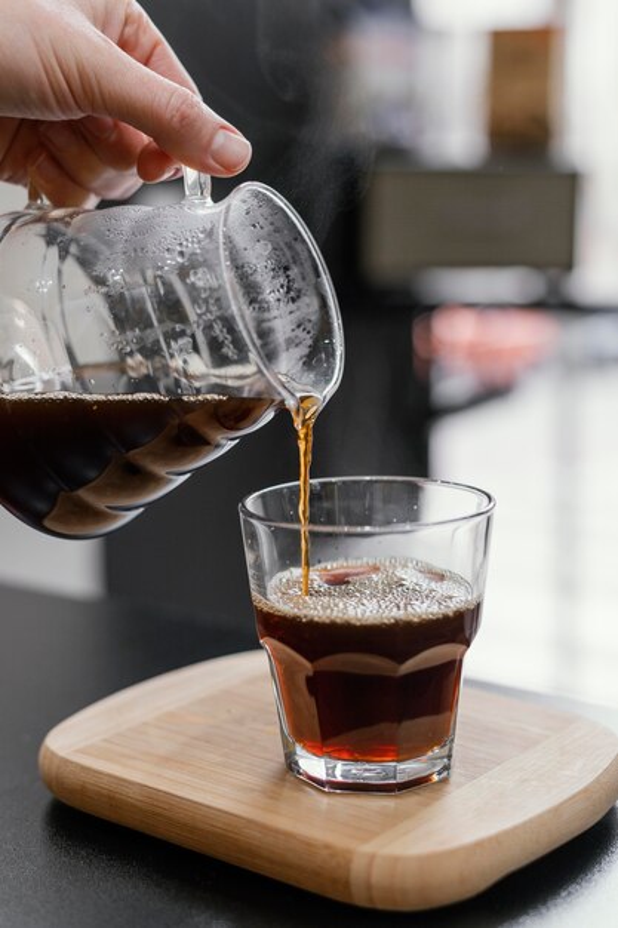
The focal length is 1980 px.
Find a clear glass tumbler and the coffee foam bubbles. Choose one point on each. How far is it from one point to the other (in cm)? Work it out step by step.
Clear glass tumbler: pixel (368, 623), depth ≈ 60.2 cm
Coffee foam bubbles: pixel (369, 593), depth ≈ 61.7 cm
Offset in the image plane ≈ 0.8 cm
Depth offset = 61.7 − 60.2 = 1.5 cm
Total distance = √(offset in the image plane² + depth offset²) = √(0.8² + 1.5²) = 1.7 cm
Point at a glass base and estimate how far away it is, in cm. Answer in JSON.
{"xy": [368, 770], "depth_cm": 61.6}
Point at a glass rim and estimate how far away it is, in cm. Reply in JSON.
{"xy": [369, 528], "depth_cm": 59.5}
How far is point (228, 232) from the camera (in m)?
0.620
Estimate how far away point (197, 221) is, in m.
0.627
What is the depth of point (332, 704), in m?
0.619
